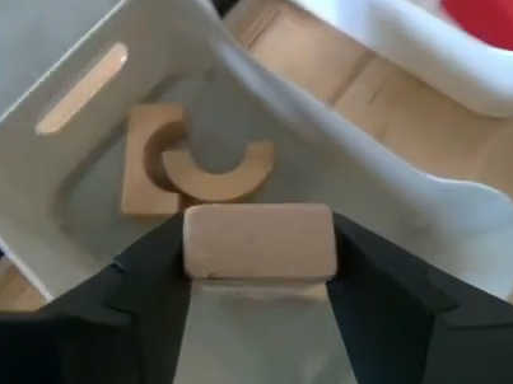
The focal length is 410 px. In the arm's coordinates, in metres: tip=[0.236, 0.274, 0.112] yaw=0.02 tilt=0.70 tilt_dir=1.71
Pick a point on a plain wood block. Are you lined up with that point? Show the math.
Plain wood block: at (257, 243)
Where the gripper would land if lowered vertically: (263, 233)
Offset right in the picture ≈ -0.001 m
Offset up in the picture ≈ -0.006 m
Picture right, in the arm's axes = (cos(yaw), sin(yaw)) = (cos(0.02), sin(0.02)) = (1.000, 0.020)
Picture up, in the arm's axes = (-sin(yaw), cos(yaw)) = (-0.020, 1.000)
Move = offset right × picture right + offset up × picture up = -0.001 × (1.000, 0.020) + (-0.006) × (-0.020, 1.000) = (-0.001, -0.006) m
Goal = tip + move = (0.236, 0.274) + (-0.001, -0.006) = (0.235, 0.268) m
Length of the move = √((-0.001)² + (-0.006)²) = 0.006 m
Lined up (within 0.02 m)? 0.006 < 0.02, so yes
